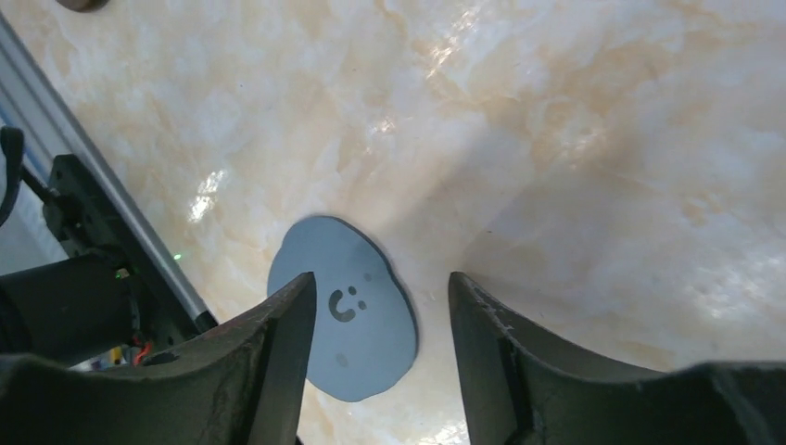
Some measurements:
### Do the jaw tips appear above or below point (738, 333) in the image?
The jaw tips appear above point (738, 333) in the image.

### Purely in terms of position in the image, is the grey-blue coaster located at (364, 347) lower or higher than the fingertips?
In the image, the grey-blue coaster located at (364, 347) appears lower than the fingertips.

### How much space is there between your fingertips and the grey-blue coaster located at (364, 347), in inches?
Estimated at 1.9 inches.

